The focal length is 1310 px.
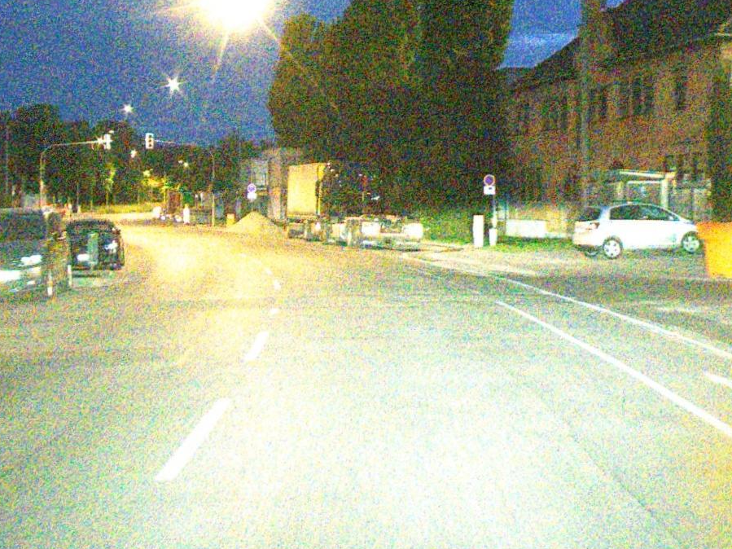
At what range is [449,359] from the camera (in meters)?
13.5

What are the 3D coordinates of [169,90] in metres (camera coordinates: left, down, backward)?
(10.49, -9.42, -70.71)

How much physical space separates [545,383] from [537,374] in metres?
0.50

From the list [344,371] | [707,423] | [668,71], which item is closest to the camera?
[707,423]

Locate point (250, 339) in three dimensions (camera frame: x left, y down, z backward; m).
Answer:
(1.39, 0.74, -16.08)

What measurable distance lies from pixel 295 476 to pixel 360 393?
340cm

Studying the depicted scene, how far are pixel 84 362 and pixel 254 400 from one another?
12.5ft

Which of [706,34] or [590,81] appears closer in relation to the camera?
[706,34]

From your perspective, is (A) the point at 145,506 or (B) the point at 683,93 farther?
(B) the point at 683,93

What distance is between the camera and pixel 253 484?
7406mm

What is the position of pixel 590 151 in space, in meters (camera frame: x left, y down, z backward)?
(-8.48, -4.45, -49.15)

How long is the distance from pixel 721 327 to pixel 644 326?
118 centimetres

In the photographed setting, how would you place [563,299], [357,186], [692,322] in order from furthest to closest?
[357,186]
[563,299]
[692,322]

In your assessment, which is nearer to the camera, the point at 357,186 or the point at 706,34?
the point at 706,34

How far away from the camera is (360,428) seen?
30.5ft

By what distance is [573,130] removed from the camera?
55.9 metres

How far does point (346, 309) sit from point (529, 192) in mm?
42451

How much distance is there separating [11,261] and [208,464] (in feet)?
52.7

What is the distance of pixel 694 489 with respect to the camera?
7.29 m

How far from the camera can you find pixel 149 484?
7.51 m

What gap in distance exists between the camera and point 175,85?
70691 mm

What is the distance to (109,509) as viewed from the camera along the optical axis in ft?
22.6

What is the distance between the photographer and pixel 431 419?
31.6 ft
